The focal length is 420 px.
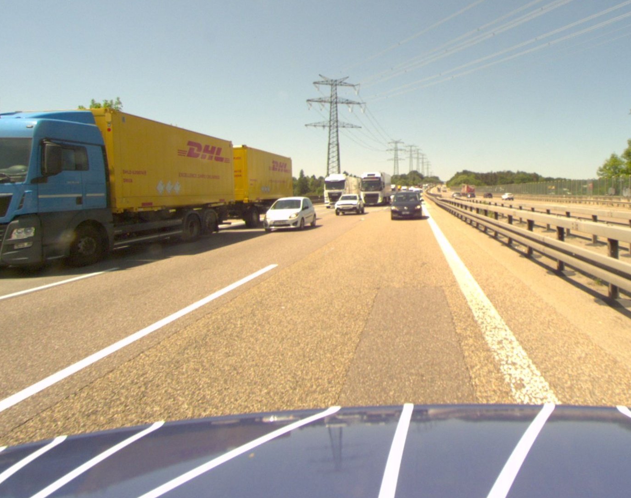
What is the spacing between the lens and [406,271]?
8652 mm

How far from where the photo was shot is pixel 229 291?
805 cm

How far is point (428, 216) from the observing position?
1032 inches

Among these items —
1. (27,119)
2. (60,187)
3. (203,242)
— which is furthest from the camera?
(203,242)

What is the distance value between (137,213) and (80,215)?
2.00 m

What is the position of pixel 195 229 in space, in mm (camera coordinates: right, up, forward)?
(-4016, 804, 16378)

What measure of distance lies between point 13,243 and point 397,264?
25.9 ft

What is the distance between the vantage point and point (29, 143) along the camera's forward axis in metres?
10.0

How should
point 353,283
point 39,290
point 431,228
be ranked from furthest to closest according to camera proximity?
point 431,228
point 39,290
point 353,283

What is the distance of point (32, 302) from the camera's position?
848 centimetres

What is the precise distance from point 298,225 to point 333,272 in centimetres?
943

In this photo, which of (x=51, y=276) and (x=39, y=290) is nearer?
(x=39, y=290)

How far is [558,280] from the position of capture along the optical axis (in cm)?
661

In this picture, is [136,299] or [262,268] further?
[262,268]

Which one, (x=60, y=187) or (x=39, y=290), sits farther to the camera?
(x=60, y=187)

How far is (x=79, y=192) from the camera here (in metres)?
11.2

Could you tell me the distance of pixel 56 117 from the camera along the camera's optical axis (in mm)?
11147

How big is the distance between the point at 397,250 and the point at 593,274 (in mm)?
7284

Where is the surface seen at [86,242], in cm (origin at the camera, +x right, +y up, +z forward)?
(-520, 24, 1149)

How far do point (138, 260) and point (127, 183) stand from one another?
84.6 inches

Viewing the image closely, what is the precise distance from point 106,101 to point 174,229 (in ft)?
52.3

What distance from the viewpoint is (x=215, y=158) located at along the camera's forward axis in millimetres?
17443

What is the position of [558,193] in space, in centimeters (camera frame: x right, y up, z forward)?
(4104, 902, 6244)
